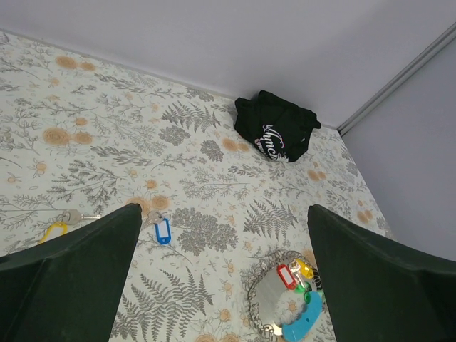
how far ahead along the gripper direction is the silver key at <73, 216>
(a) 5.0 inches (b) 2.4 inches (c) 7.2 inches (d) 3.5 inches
(a) 5.0 inches

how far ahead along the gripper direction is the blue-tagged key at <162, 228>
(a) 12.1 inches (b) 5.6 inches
(b) 5.6 inches

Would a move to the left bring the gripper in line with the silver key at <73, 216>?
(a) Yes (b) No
(a) Yes

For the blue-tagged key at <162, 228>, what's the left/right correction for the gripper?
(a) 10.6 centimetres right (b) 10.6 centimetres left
(b) 10.6 centimetres left

